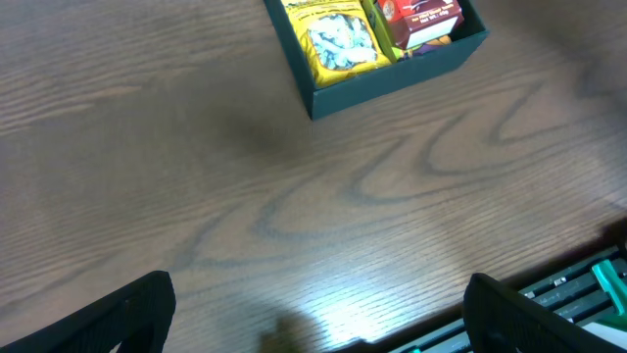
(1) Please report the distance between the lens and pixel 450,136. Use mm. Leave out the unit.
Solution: 390
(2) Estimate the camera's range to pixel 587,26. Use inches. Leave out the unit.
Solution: 16.6
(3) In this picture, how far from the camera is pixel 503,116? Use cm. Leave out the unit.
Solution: 39.6
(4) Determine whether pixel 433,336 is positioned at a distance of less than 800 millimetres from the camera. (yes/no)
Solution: yes
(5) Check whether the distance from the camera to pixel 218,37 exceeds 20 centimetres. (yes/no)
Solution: yes
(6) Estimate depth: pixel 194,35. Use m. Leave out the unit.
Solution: 0.407
